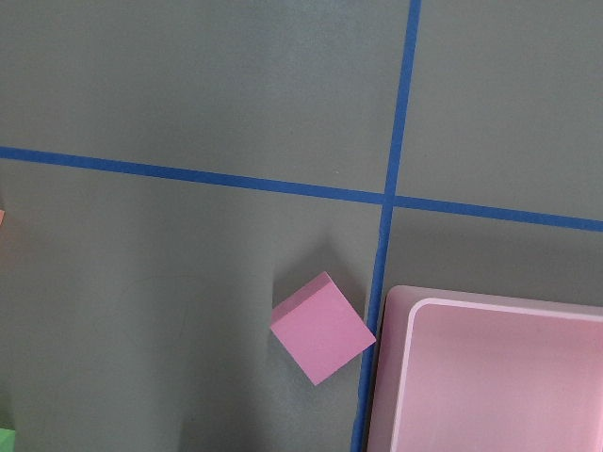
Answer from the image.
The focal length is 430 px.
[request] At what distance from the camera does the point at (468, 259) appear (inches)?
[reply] ~15.8 inches
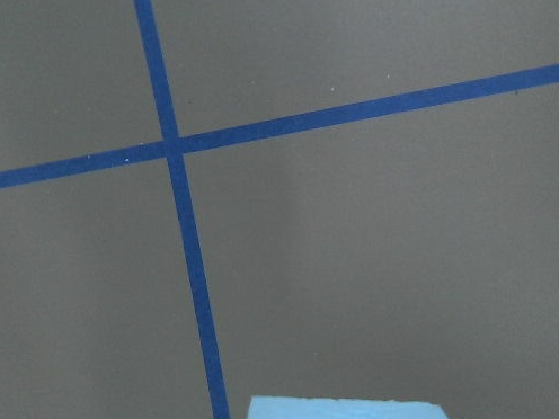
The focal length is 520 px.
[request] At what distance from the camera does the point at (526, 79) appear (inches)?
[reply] ~11.3 inches
